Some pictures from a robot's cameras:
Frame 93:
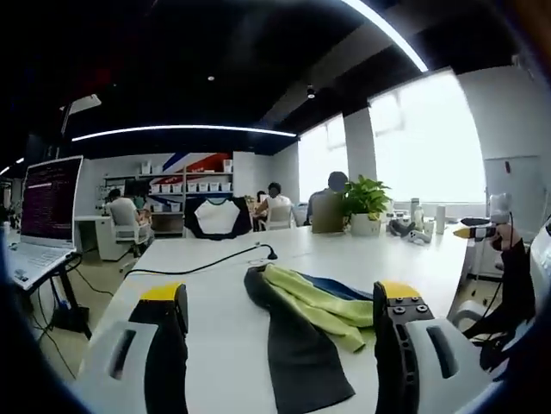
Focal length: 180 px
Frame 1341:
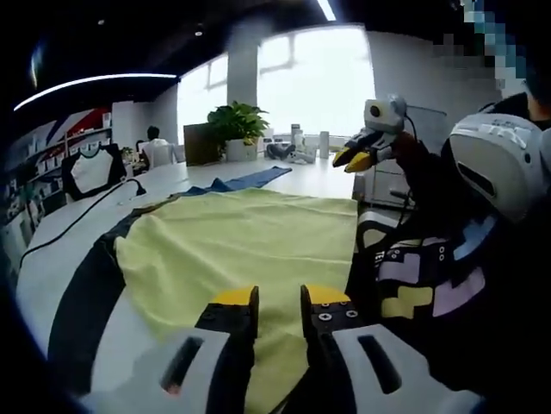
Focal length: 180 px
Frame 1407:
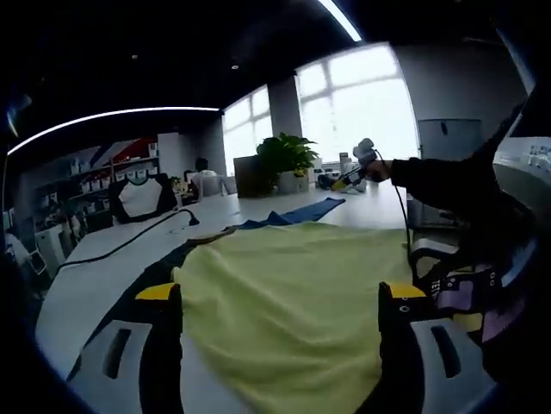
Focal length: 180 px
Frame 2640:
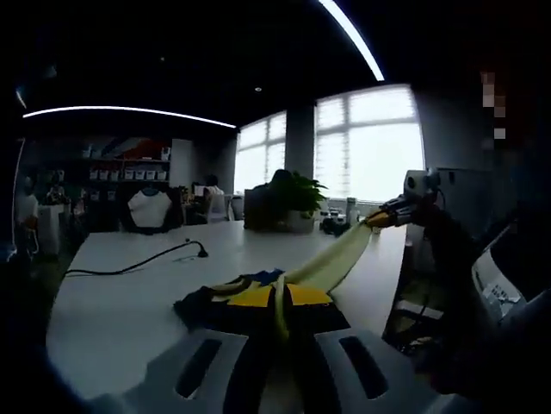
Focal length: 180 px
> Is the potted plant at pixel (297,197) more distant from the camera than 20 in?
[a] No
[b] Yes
[b] Yes
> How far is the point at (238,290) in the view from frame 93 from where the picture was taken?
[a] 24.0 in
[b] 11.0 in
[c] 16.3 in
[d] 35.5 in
[c] 16.3 in
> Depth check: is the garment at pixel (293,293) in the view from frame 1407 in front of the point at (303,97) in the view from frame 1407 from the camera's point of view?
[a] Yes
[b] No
[a] Yes
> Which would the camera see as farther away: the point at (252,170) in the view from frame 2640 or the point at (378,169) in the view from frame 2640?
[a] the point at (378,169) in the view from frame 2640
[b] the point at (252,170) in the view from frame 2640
[b] the point at (252,170) in the view from frame 2640
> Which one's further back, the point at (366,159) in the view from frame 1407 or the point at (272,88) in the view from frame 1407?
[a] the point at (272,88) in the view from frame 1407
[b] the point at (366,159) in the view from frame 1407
[a] the point at (272,88) in the view from frame 1407
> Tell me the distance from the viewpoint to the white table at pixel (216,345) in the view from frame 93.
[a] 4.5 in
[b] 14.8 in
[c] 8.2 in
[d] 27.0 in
[c] 8.2 in
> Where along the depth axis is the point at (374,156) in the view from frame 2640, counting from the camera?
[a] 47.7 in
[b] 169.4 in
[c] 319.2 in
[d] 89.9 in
[d] 89.9 in
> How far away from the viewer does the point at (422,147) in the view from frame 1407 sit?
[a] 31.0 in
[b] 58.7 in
[b] 58.7 in
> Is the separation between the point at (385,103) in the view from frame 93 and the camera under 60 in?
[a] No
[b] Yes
[a] No
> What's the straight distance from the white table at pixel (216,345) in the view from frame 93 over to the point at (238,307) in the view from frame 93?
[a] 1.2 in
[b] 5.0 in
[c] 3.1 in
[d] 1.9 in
[b] 5.0 in
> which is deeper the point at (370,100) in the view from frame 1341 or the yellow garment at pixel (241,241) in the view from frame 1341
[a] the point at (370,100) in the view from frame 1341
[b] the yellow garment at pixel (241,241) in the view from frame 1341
[a] the point at (370,100) in the view from frame 1341
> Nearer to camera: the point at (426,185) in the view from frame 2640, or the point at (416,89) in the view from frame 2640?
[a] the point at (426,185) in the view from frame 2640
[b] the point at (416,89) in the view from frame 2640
[a] the point at (426,185) in the view from frame 2640
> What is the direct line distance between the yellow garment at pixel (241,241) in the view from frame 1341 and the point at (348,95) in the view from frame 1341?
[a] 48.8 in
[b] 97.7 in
[b] 97.7 in
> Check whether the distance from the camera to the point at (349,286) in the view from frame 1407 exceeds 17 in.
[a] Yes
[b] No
[b] No
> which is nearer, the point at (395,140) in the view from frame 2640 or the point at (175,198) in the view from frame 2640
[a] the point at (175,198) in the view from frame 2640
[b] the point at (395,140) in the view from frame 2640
[a] the point at (175,198) in the view from frame 2640
